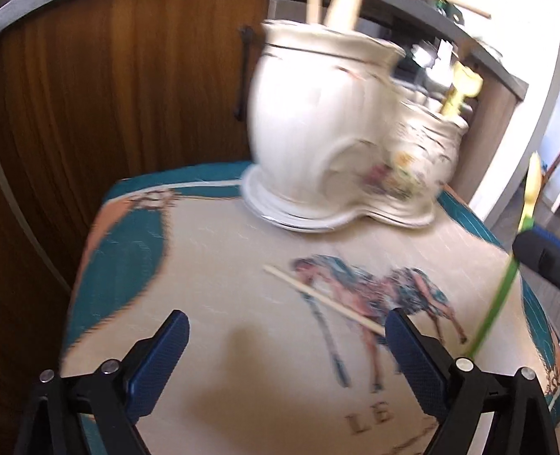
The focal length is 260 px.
[INFO] estimated 3D distance, the spot at pixel <212, 134> to the spot at pixel <436, 387>: 409 millimeters
[INFO] the spot at pixel <212, 134> observed depth: 380 millimeters
[INFO] the spot at pixel <193, 133> vs the spot at pixel <378, 161> farther: the spot at pixel <193, 133>
[INFO] the spot at pixel <436, 387> camera depth: 58 millimeters
[INFO] camera depth of the spot at pixel <83, 141>: 287 millimeters
[INFO] measured depth of the spot at pixel <295, 381>: 121 millimeters
[INFO] sensor-to-spot at pixel <405, 308> distance: 163 millimeters
